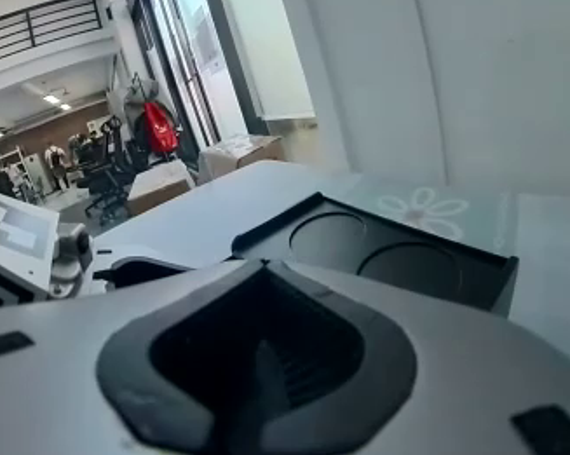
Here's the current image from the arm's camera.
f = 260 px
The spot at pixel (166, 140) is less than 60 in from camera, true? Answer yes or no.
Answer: No
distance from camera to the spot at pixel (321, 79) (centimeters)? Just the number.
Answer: 67.2
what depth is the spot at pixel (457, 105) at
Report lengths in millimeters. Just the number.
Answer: 459
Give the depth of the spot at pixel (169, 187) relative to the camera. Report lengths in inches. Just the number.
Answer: 44.4
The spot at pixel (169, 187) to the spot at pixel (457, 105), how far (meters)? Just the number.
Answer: 1.116
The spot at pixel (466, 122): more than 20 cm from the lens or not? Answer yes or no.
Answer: Yes
